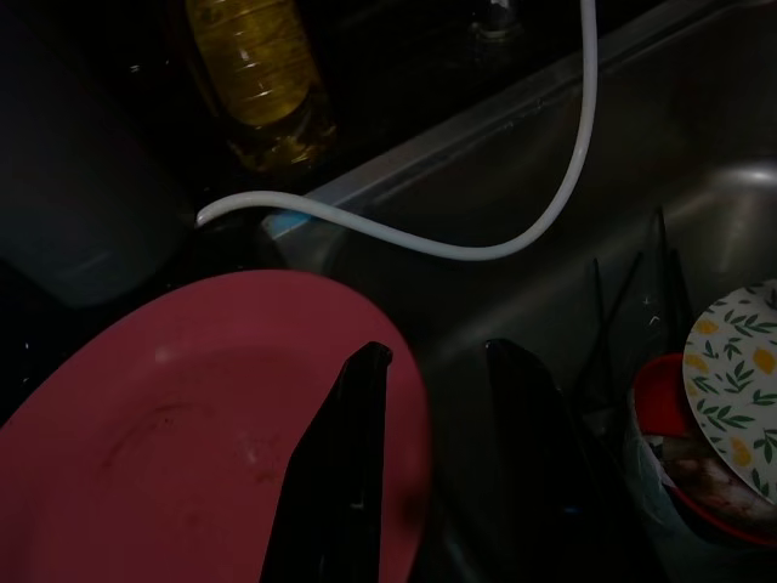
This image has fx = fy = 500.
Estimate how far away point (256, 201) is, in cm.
34.6
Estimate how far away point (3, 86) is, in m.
0.231
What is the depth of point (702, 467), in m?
0.327
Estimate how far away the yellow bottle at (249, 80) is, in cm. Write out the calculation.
Actual size ≈ 7.5 cm
Opposite edges: (212, 92), (312, 61)
Apparent size = sqrt((312 - 212)^2 + (92 - 61)^2) = 105 px
Depth = focal length * actual size / apparent size = 500 * 7.5 / 105 = 35.7 cm
